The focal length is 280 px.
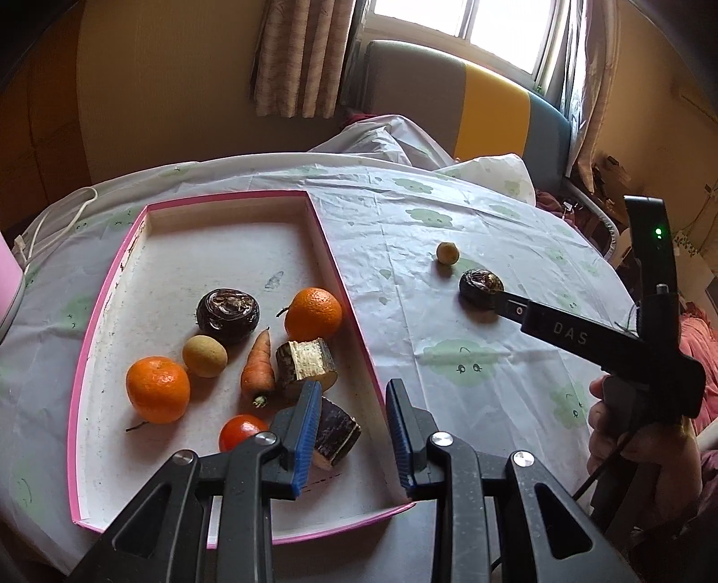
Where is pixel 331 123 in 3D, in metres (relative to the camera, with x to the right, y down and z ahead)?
(-0.088, -0.766, 0.921)

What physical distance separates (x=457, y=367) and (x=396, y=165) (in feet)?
1.282

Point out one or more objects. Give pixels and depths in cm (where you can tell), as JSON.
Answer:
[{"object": "tomato", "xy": [240, 431], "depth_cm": 11.9}, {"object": "worktop", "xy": [448, 340], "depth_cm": 21.5}, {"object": "small tan fruit", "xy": [204, 355], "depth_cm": 14.3}, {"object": "pink tray", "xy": [107, 287]}, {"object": "small yellow fruit", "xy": [447, 253], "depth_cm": 26.8}, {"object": "pale cut block", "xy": [306, 363], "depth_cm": 14.6}]

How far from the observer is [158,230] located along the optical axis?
235 millimetres

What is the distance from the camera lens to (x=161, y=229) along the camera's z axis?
23.6 centimetres

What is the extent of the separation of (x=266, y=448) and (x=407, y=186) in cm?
40.9

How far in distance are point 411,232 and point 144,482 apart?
1.113 ft

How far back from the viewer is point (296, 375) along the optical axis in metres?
0.140

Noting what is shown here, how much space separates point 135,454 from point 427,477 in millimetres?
162

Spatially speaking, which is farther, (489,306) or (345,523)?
(489,306)

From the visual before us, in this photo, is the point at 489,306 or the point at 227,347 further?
the point at 489,306

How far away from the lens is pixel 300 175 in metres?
0.345

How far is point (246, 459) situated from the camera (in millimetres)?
67

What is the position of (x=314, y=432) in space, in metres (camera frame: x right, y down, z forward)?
(-0.014, 0.043, 0.093)

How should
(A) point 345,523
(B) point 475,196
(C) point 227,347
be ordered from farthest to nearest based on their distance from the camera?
(B) point 475,196, (C) point 227,347, (A) point 345,523

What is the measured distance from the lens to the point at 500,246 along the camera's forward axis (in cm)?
33.4

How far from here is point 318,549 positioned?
4.13 inches

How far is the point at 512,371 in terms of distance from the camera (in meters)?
0.203
